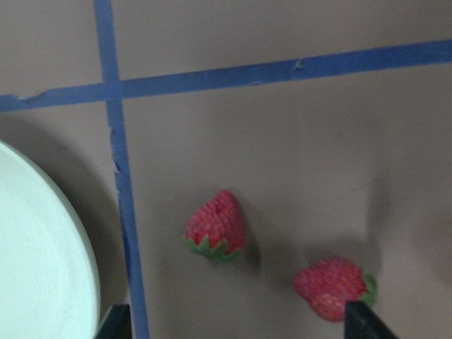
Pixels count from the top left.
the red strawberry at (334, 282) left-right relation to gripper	right
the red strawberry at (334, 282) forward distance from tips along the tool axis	9 mm
